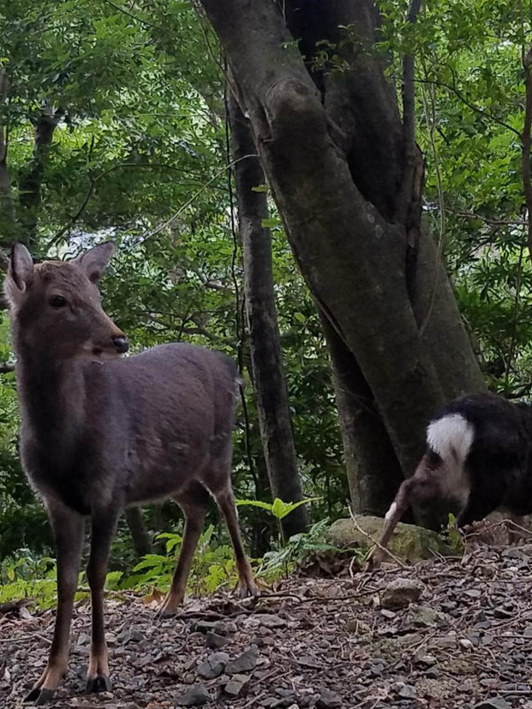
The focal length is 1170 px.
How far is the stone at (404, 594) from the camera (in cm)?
441.0
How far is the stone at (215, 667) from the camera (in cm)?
385.9
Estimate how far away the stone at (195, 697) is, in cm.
360.4
